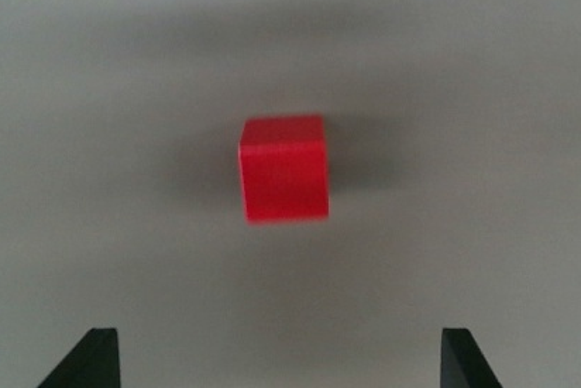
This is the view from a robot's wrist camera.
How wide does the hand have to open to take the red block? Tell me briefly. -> To fit around the red block, the fingers should spread 1.8 inches.
